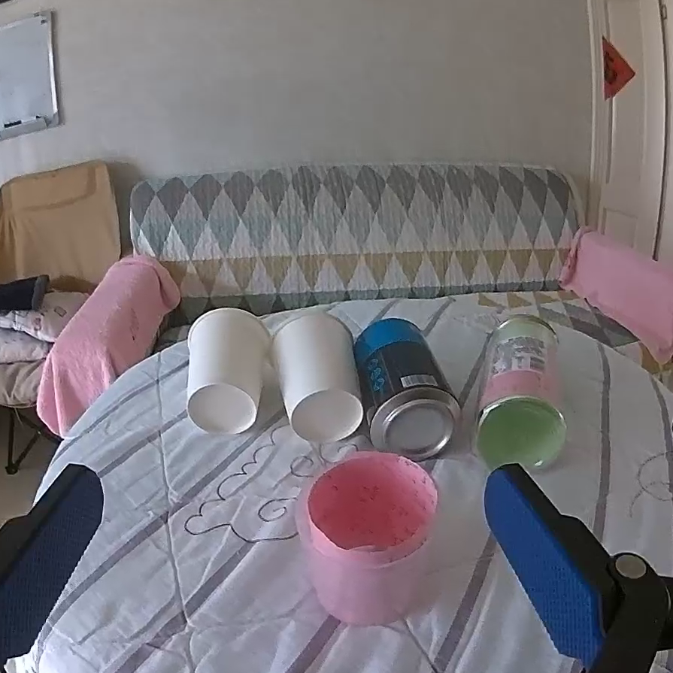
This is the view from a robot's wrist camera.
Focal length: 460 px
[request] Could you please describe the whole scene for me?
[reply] A table draped in a white cloth with grey stripes holds two white cups, a dark can with a blue band, a pink and green canister, and a pink container in front. Behind it is a sofa with a diamond pattern, with pink coverings at both ends, against a plain wall. The two blue and black fingers of a gripper are visible at the lower left and right.
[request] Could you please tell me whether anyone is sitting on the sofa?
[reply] No, nobody is sitting on the sofa.
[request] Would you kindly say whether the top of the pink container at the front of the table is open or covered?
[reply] It is open.
[request] Let me know the depth of the blue can near (402, 387). Give it in m. Just the number.
[reply] 0.290
